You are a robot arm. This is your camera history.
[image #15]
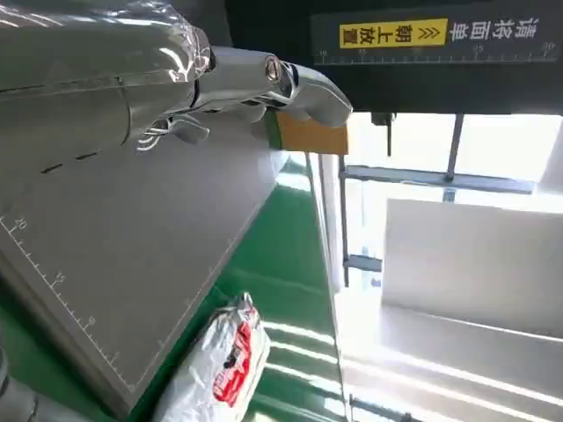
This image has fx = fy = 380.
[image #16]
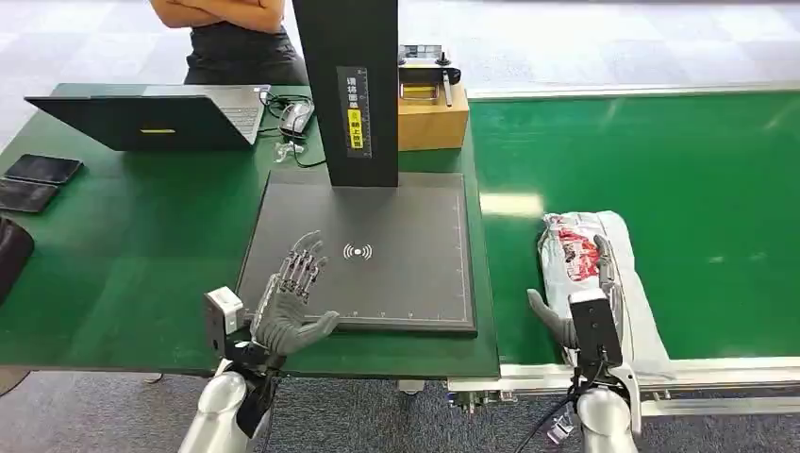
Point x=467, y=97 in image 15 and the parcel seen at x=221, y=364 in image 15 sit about 35.3 centimeters from each other.
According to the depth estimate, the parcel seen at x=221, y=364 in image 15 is 40.1 centimeters from the camera.
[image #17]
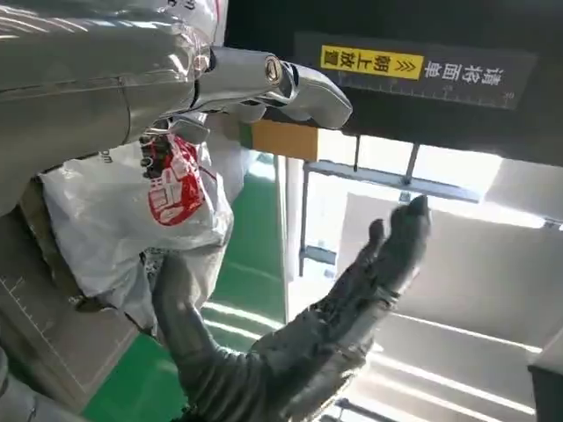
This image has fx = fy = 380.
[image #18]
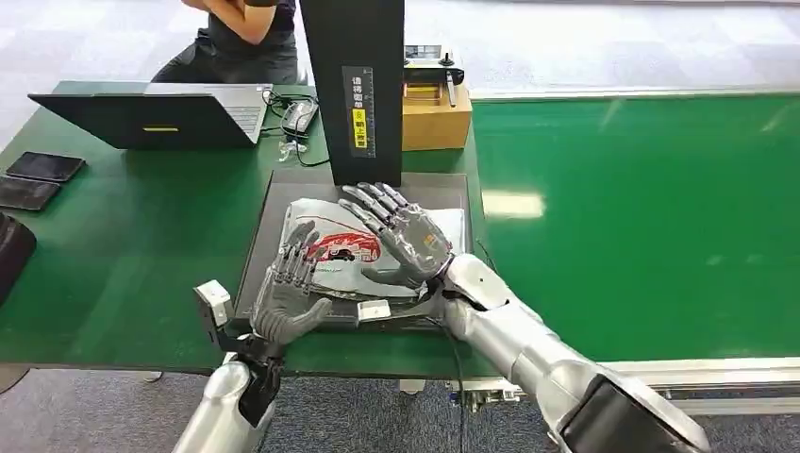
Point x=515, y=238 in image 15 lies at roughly 318.1 centimeters from the camera.
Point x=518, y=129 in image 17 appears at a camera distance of 32.7 centimeters.
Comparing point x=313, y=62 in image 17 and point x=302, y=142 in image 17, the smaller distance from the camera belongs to point x=313, y=62 in image 17.
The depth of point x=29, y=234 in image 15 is 19.8 centimeters.
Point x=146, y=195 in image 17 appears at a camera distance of 21.7 centimeters.
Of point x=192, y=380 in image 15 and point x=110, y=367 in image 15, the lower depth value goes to point x=110, y=367 in image 15.
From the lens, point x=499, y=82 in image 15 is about 31.8 centimeters away.
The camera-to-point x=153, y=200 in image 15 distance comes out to 29.4 centimeters.
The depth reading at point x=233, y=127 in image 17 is 47.9 centimeters.
